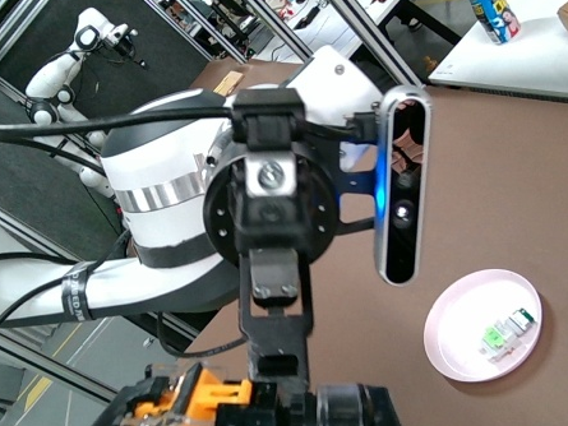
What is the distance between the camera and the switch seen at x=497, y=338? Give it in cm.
Around 66.9 cm
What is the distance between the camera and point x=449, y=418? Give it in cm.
Around 67.0 cm
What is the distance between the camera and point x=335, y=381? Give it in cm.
Around 86.9 cm
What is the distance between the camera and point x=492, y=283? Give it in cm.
Around 74.6 cm
